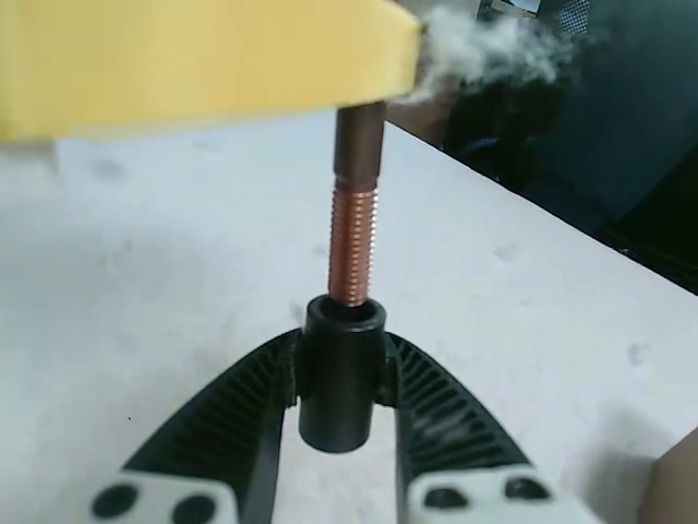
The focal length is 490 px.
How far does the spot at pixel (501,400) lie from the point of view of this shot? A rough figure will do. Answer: About 11 inches
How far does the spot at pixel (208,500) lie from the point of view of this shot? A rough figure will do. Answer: About 3 inches
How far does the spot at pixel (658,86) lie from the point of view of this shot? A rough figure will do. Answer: About 16 inches
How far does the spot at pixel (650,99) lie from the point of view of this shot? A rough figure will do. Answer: About 16 inches
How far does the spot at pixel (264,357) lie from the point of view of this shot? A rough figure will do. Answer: About 5 inches
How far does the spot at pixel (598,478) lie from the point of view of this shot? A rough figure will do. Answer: About 10 inches
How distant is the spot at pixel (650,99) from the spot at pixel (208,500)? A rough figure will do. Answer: About 18 inches
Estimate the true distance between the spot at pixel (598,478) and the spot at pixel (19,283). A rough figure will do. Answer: About 12 inches
